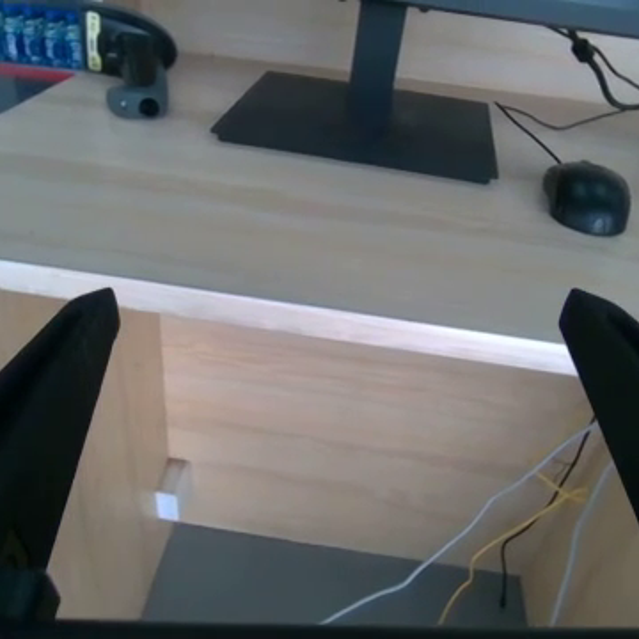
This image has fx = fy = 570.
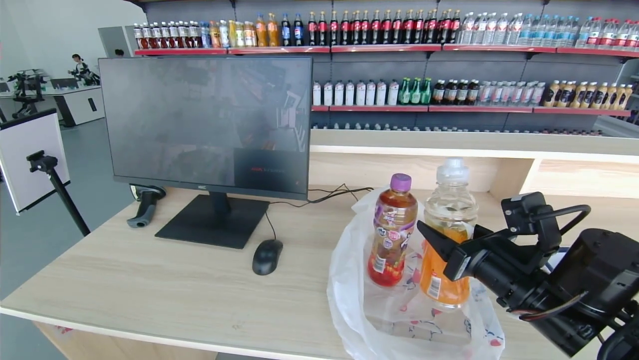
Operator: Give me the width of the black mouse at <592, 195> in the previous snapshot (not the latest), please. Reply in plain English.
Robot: It measures about 5.6 centimeters.
